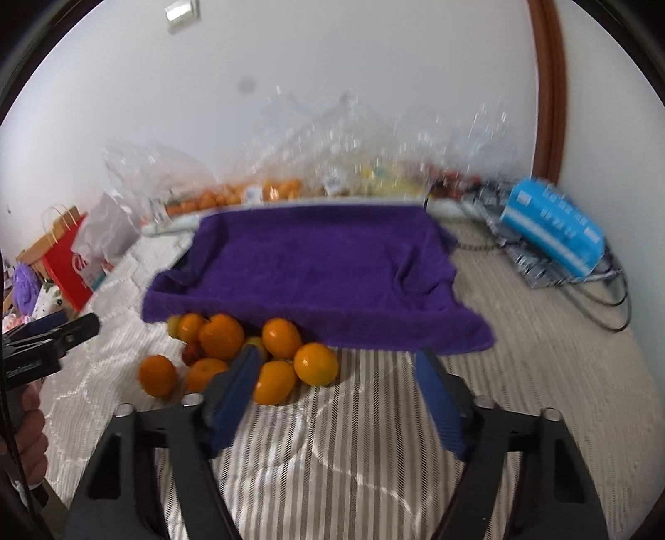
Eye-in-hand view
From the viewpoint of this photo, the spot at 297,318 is 21.7 centimetres away.
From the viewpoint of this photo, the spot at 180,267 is 30.3 centimetres away.
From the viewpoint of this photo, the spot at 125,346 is 23.9 centimetres away.
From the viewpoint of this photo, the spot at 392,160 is 38.7 centimetres away.
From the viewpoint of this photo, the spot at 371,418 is 17.2 centimetres away.
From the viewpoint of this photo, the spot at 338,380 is 20.0 centimetres away.
